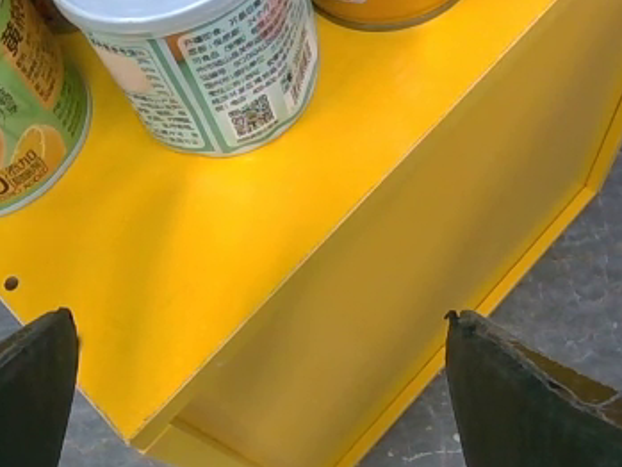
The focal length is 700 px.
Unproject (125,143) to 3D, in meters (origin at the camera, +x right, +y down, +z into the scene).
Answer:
(-0.063, -0.030, 0.233)

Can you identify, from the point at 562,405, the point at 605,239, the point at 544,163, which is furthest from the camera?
the point at 605,239

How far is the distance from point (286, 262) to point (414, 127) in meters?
0.06

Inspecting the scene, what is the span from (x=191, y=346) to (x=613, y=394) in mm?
125

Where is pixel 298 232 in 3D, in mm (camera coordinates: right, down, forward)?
(-4, 0, 209)

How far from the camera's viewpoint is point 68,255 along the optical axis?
0.714 feet

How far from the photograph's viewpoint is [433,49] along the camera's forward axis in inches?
9.10

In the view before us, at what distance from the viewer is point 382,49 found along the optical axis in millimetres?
234

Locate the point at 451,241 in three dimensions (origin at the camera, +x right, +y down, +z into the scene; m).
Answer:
(0.065, 0.004, 0.330)

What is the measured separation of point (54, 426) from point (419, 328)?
0.967 ft

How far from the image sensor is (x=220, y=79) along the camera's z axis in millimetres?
189

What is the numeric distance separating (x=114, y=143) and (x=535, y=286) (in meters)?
0.40

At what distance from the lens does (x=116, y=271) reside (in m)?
0.21

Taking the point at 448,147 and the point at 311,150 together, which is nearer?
the point at 311,150

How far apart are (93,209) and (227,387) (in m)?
0.07

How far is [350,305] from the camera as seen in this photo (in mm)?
269

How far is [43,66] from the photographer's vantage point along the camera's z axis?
0.684ft

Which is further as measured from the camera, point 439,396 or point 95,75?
point 439,396

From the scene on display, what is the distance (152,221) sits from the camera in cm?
21.8

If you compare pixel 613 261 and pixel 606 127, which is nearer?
pixel 606 127

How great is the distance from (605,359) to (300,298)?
374 millimetres

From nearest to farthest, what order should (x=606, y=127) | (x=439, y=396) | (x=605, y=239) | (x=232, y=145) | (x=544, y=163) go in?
(x=232, y=145) → (x=544, y=163) → (x=606, y=127) → (x=439, y=396) → (x=605, y=239)

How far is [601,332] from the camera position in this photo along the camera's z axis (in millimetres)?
527
